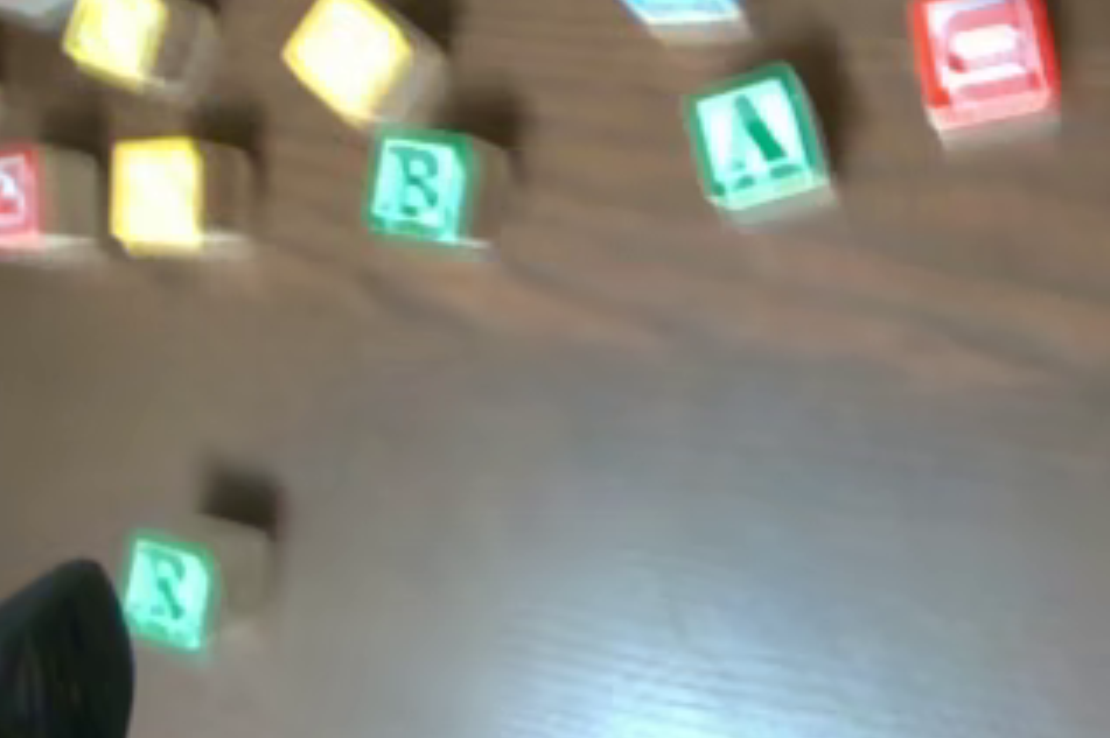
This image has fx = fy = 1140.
Question: Which direction, right or left from the camera's perspective, does the green block at pixel [758, 138] travel if someone pushes it directly toward the red-faced block at pixel [975, 22]?
Answer: right

Question: Which way, right or left in the camera's view, would the red-faced block at pixel [975, 22] move if kicked on the side turned toward the green block at pixel [758, 138]?
Answer: right

